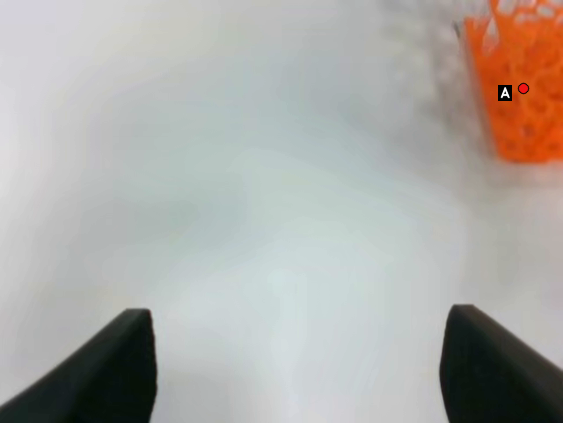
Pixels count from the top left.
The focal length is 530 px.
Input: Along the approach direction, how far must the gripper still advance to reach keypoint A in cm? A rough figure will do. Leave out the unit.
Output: 30
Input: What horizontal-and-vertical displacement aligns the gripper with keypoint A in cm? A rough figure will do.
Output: right 18 / up 0
